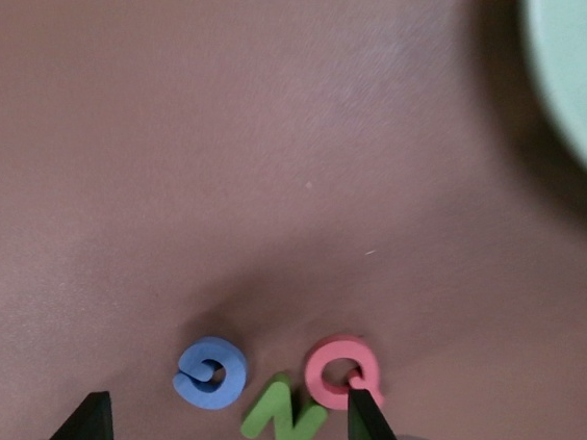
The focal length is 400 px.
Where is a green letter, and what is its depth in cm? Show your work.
Position in the image: (273, 403)
Edges: (257, 399), (311, 439)
Size in the image = √((311 - 257)² + (439 - 399)²) = 67 px
Actual size ≈ 3.1 cm
Depth = focal length · actual size / size in the image = 400 · 3.1 / 67 = 18.5 cm
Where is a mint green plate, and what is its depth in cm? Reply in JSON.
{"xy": [553, 23], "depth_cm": 14.3}
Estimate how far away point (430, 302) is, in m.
0.178
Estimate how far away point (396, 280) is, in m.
0.178
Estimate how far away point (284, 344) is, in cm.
18.4
